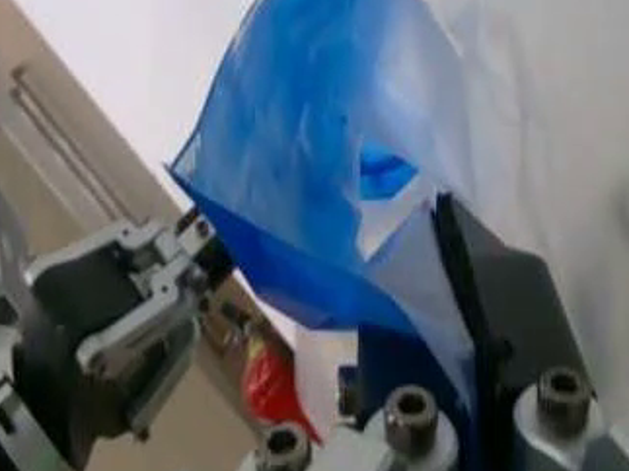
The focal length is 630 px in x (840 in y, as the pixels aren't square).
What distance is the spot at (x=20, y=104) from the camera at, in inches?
135.6
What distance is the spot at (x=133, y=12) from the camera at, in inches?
29.6
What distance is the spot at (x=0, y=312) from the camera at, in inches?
10.4
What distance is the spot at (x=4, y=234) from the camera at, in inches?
10.9
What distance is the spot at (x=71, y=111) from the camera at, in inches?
126.7
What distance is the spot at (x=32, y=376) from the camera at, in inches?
10.0
